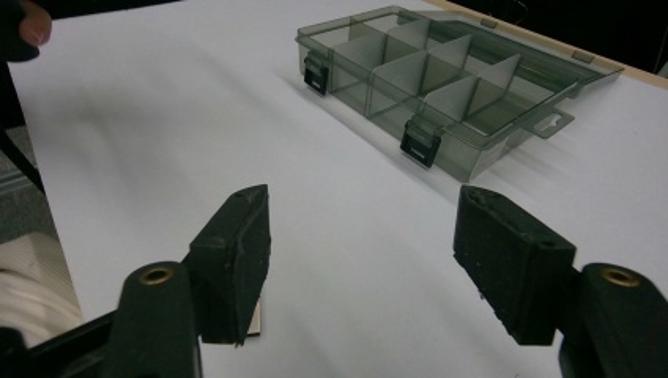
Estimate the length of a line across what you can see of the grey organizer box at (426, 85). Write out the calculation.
Actual size: about 21.0 cm
Opposite edges: (300, 45), (558, 128)
Size in pixels = sqrt((558 - 300)^2 + (128 - 45)^2) = 271 px
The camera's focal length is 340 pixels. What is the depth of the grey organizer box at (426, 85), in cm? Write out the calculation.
Distance from the camera = focal length * actual size / size in pixels = 340 * 21.0 / 271 = 26.3 cm
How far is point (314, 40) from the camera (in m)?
0.32
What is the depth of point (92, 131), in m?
0.26
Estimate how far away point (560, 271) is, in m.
0.07
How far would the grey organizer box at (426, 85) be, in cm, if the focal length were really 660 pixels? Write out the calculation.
Distance from the camera = focal length * actual size / size in pixels = 660 * 21.0 / 271 = 51.1 cm
